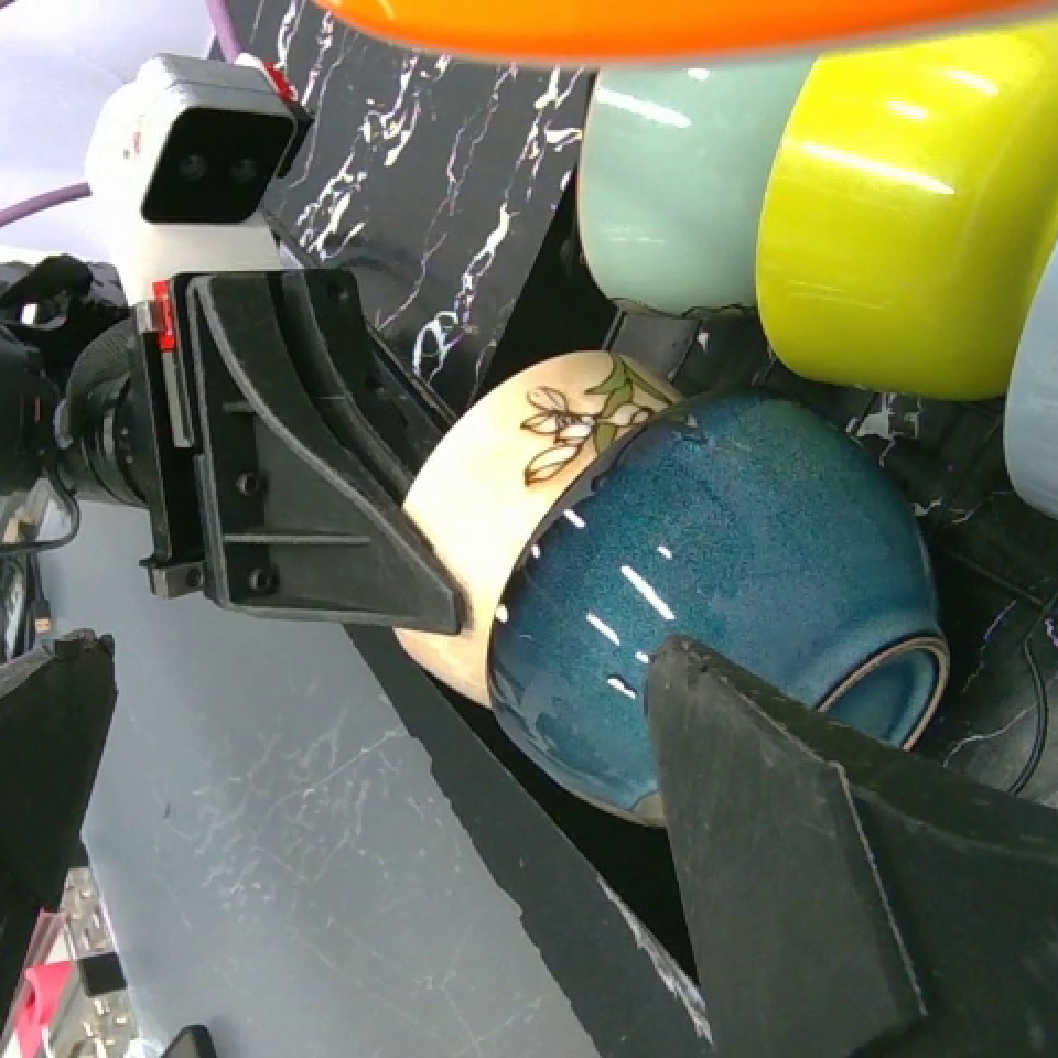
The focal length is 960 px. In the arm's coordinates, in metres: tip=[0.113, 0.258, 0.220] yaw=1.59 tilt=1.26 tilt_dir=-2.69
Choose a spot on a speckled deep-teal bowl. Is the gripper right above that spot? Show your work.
Speckled deep-teal bowl: at (728, 534)
Going straight down, the gripper lands at: (944, 671)
Error right in the picture ≈ 0.004 m
Error up in the picture ≈ 0.028 m
Picture right, in the arm's axes = (cos(yaw), sin(yaw)) = (cos(1.59), sin(1.59)) = (-0.019, 1.000)
Picture up, in the arm's axes = (-sin(yaw), cos(yaw)) = (-1.000, -0.019)
Move = error right × picture right + error up × picture up = 0.004 × (-0.019, 1.000) + 0.028 × (-1.000, -0.019) = (-0.028, 0.003) m
Goal = tip + move = (0.113, 0.258) + (-0.028, 0.003) = (0.085, 0.261) m
Distance to move = √((-0.028)² + 0.003²) = 0.028 m
Lined up (within 0.02 m)? 0.028 ≥ 0.02, so no
